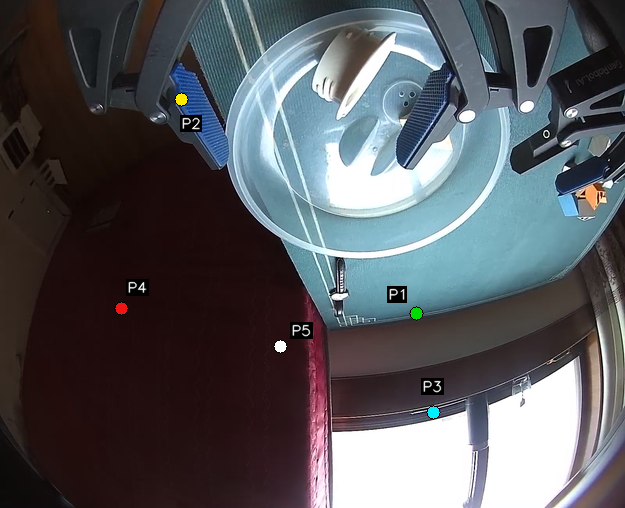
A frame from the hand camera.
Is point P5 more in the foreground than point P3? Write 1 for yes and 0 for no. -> 1
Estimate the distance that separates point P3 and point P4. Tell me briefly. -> It comes to 34.5 inches.
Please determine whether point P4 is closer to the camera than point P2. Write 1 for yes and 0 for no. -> 0
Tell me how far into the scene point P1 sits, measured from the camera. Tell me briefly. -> Around 19.5 inches.
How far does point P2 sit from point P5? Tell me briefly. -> Roughly 14.5 inches.
